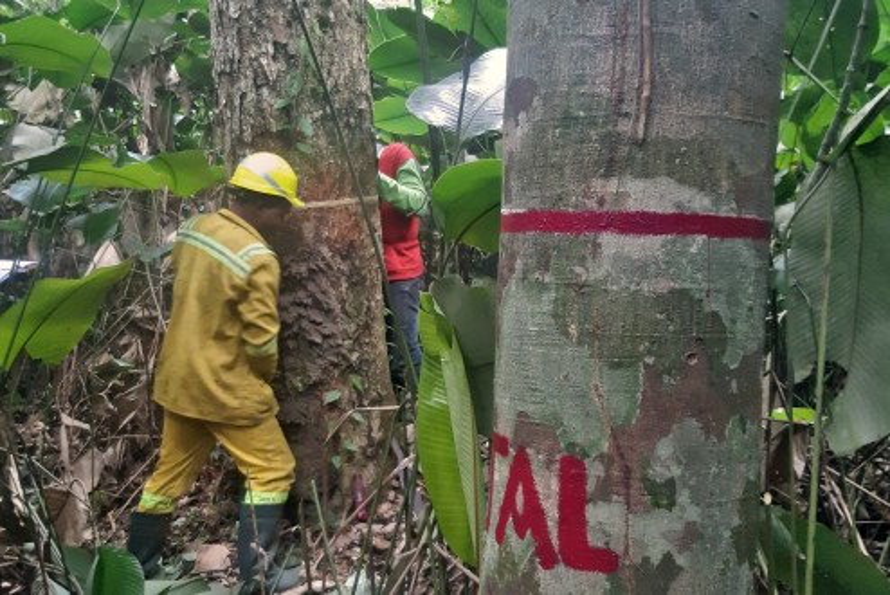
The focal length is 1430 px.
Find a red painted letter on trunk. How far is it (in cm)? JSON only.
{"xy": [528, 511], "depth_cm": 275.9}
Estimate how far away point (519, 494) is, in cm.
277.0
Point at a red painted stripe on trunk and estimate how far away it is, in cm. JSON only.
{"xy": [635, 222], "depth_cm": 267.5}
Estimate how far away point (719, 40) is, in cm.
268.1
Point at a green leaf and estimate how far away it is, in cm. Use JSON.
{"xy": [449, 435], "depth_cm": 333.4}
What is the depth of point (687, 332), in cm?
268.0
